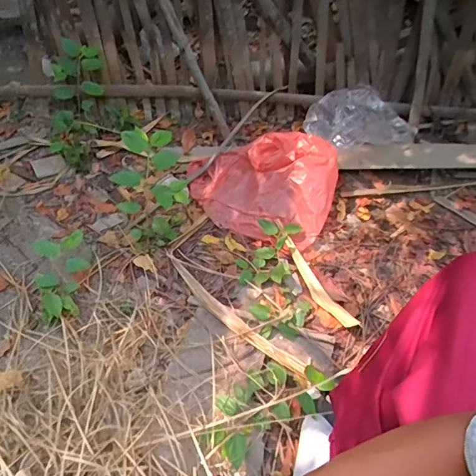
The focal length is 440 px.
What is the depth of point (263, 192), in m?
1.076
